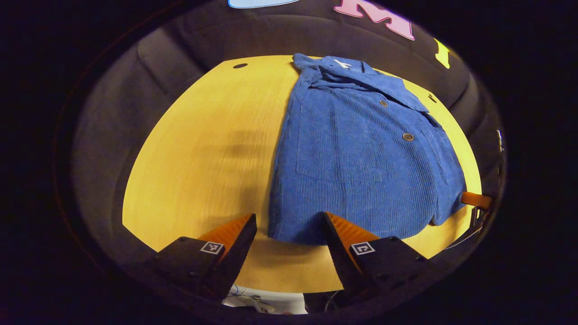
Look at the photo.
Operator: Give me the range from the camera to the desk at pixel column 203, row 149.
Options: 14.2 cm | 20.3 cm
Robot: 20.3 cm
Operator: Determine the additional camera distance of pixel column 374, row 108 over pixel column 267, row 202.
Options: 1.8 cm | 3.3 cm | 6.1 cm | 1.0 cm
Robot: 6.1 cm
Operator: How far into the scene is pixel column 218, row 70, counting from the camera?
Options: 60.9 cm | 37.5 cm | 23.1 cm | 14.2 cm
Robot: 37.5 cm
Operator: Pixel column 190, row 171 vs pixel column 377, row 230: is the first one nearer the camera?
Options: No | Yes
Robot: No
